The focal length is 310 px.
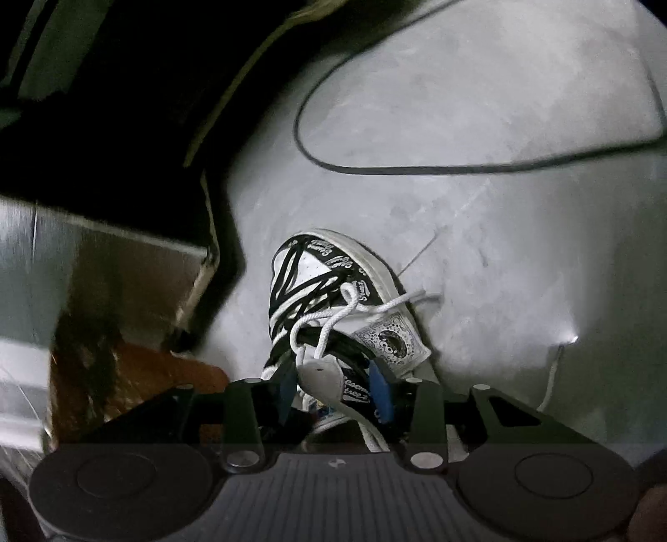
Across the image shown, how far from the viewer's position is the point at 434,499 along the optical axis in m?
0.043

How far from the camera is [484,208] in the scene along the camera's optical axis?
22.2 centimetres

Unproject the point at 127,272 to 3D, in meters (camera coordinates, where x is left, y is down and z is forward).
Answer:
(0.287, -0.030, 0.362)

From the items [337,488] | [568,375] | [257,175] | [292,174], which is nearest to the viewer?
[337,488]

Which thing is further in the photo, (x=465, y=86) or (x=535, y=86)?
(x=465, y=86)

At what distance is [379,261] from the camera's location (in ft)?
0.896

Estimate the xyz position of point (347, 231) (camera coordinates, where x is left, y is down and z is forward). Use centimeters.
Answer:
(-1.6, -6.6, 32.5)

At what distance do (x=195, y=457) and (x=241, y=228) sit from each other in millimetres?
491

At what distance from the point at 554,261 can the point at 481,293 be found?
0.062 meters

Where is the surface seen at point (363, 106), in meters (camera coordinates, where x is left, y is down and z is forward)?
(-0.039, -0.241, 0.346)

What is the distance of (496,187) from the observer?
0.711 feet

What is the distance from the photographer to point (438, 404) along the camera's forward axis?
0.080 metres

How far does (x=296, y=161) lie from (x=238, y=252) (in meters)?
0.176

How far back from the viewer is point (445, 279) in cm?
23.9

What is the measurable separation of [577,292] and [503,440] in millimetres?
168

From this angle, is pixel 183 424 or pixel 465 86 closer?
pixel 183 424

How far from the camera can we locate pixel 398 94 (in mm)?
308

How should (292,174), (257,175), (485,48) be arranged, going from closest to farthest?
(485,48) < (292,174) < (257,175)

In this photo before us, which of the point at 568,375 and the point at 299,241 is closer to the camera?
the point at 568,375

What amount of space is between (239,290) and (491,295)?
368mm

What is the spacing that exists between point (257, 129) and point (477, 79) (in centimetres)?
45.5

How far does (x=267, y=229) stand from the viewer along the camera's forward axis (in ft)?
1.447

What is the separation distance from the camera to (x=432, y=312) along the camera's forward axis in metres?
0.242
